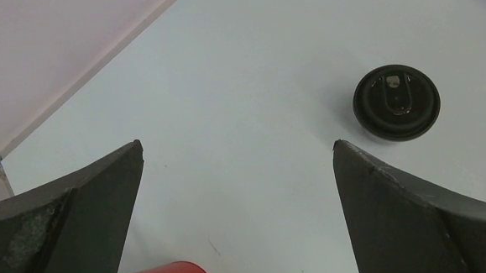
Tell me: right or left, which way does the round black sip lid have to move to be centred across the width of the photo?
left
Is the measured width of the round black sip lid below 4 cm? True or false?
false
